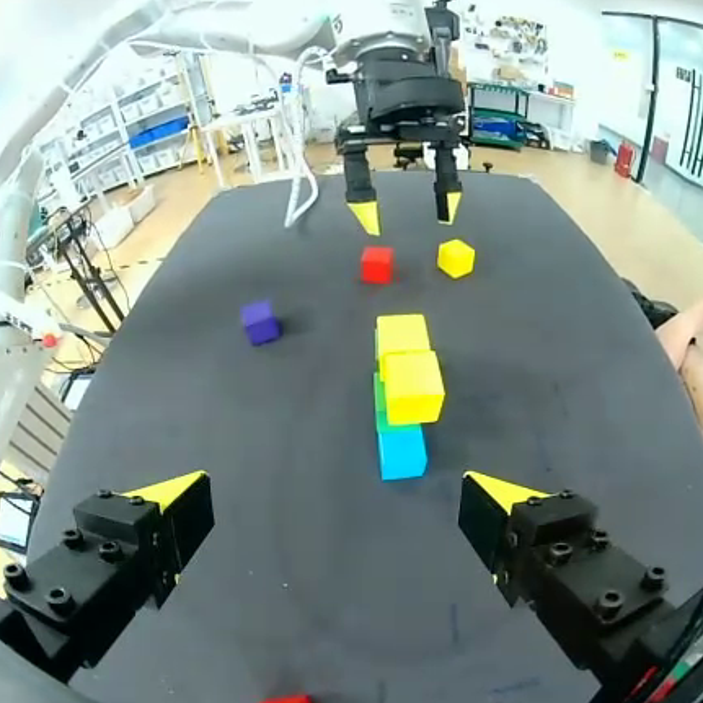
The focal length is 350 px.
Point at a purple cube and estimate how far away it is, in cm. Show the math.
Position in the image: (258, 323)
Edge pixels: (253, 302), (268, 341)
Size in pixels = √((268 − 253)² + (341 − 302)²) = 42 px
Actual size ≈ 4.2 cm
Depth = focal length × actual size ÷ size in pixels = 350 × 4.2 ÷ 42 = 35.0 cm
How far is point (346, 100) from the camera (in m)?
3.166
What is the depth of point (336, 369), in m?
0.308
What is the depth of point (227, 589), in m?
0.187
